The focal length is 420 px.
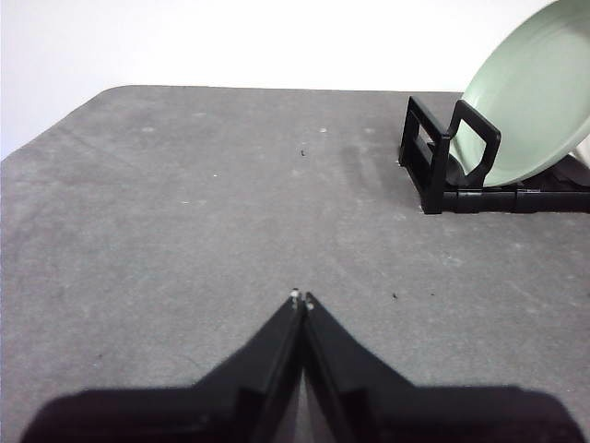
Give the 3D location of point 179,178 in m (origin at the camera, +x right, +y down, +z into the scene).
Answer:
(-0.132, -0.047, 0.453)

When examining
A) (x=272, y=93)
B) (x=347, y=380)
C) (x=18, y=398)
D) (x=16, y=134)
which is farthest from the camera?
(x=16, y=134)

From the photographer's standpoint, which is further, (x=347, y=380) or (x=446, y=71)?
(x=446, y=71)

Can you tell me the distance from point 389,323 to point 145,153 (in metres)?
0.366

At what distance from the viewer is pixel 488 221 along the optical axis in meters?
0.390

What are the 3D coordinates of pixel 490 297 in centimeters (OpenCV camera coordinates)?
(13.7, 5.5, 30.4)

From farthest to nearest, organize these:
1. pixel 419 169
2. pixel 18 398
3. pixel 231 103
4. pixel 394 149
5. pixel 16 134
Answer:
pixel 16 134
pixel 231 103
pixel 394 149
pixel 419 169
pixel 18 398

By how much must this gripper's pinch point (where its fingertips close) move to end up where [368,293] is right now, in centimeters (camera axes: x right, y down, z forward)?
(4.9, 2.5, 17.4)

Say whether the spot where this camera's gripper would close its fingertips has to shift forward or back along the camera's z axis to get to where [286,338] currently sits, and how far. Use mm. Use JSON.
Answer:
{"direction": "back", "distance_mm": 35}

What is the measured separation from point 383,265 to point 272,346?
9.84 inches

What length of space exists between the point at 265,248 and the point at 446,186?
0.183m

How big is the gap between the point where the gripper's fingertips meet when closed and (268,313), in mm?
162

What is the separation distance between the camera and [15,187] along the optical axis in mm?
430

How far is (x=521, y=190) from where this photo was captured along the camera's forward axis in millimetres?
396

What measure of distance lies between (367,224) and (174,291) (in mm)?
178

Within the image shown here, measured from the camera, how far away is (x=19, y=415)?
225mm

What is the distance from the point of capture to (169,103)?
0.665m

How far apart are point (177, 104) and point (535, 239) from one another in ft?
1.765

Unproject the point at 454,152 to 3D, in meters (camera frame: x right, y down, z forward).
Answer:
(0.171, -0.077, 0.469)

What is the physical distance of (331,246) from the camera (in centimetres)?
35.3

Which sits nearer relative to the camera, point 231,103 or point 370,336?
point 370,336

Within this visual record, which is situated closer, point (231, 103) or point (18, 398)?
point (18, 398)

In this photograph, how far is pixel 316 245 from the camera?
0.355 m

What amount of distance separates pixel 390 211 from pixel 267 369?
13.12 inches

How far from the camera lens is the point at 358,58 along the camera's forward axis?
0.723m

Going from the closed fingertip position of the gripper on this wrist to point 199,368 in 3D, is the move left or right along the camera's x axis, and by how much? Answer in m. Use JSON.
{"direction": "left", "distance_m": 0.061}

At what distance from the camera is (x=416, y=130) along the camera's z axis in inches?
18.19
